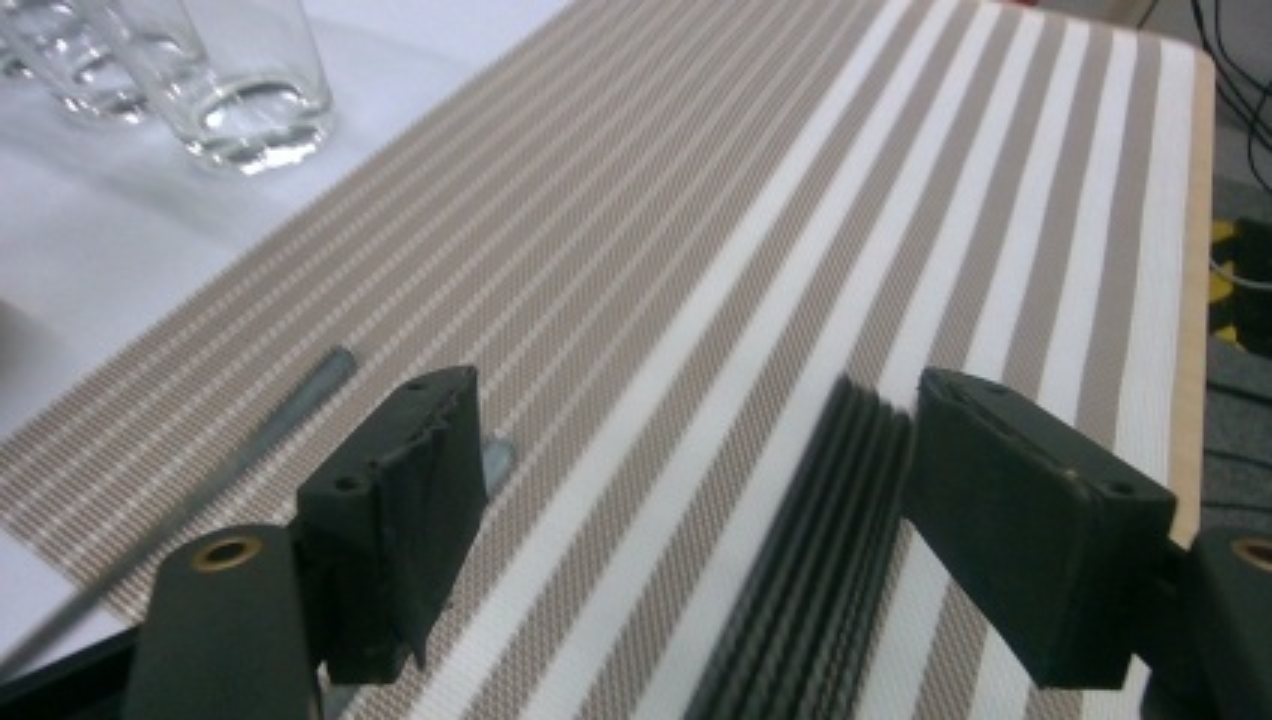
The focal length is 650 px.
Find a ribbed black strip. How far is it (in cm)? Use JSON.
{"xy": [802, 586], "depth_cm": 16.3}
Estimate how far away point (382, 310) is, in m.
0.221
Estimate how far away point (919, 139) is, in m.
0.282
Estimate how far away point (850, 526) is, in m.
0.174
